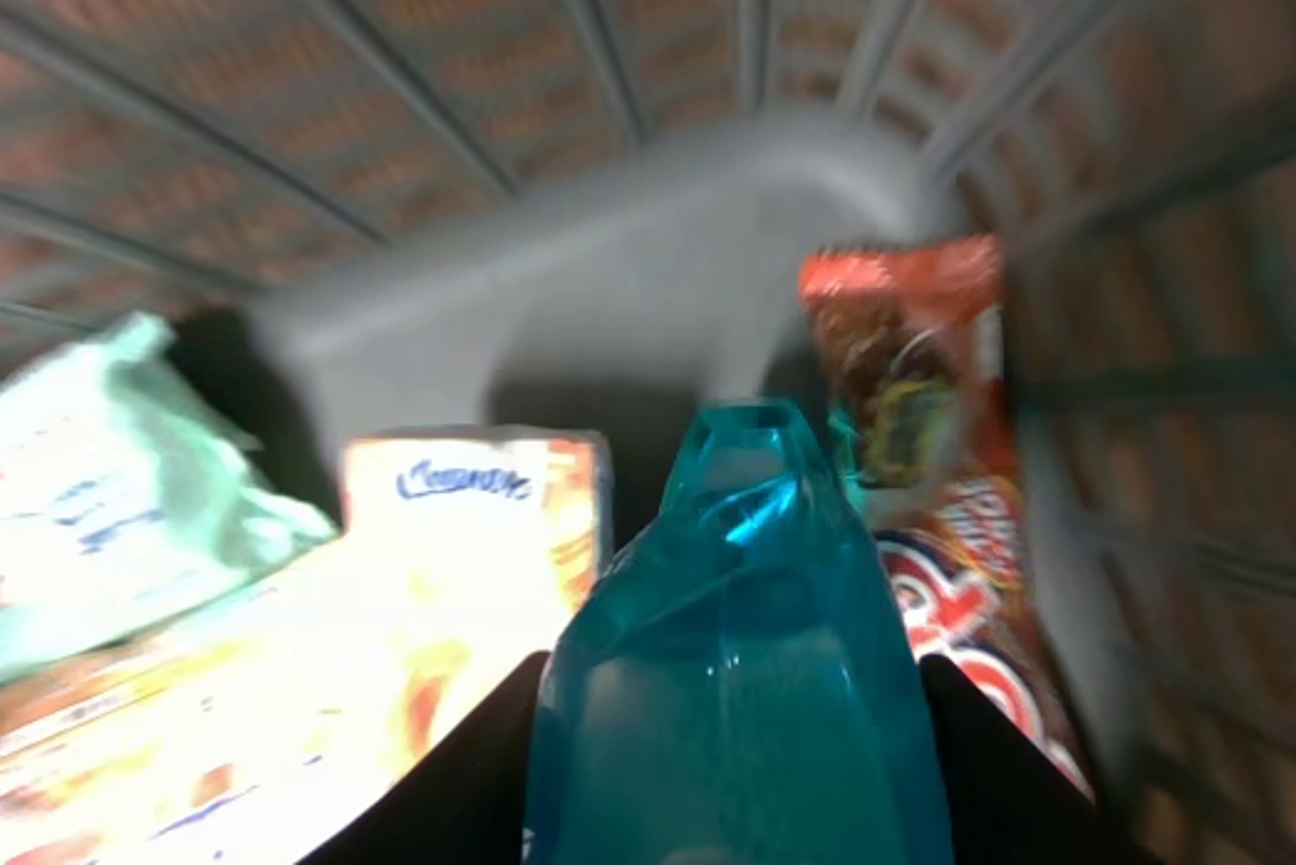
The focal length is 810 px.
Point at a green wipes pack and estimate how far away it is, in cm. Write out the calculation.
Position in the image: (105, 519)
Opposite edges: (25, 371), (135, 628)
Span in the image = sqrt((135 - 25)**2 + (628 - 371)**2) = 280 px
Actual span ~ 6.8 cm
Depth = focal length * actual span / span in the image = 810 * 6.8 / 280 = 19.7 cm
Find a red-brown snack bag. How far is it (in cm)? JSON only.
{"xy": [903, 306], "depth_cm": 20.1}
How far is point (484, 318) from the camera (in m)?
0.219
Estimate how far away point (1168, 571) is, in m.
0.169
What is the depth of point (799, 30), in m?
0.170
